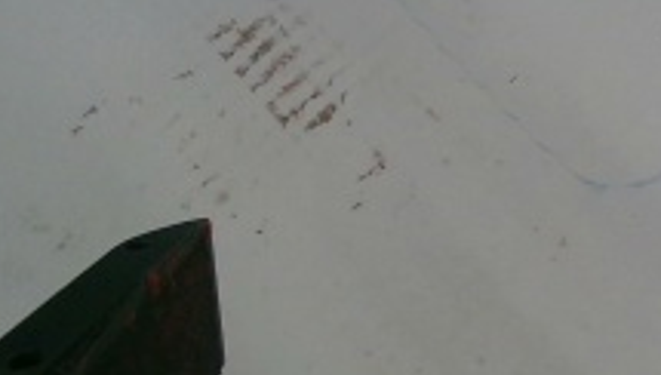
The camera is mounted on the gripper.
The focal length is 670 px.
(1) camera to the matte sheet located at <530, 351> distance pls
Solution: 0.234 m
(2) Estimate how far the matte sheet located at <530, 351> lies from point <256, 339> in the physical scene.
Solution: 0.102 m
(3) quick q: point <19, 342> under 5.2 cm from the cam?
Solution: No
